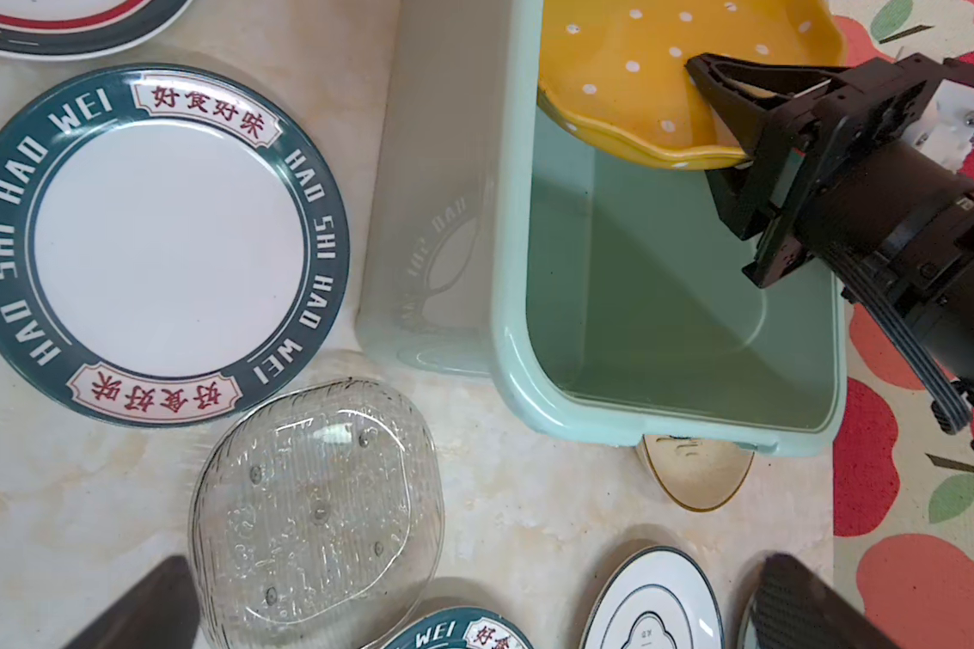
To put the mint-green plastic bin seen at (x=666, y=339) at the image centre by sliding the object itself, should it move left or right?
left
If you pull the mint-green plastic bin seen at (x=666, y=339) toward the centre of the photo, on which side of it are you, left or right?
left
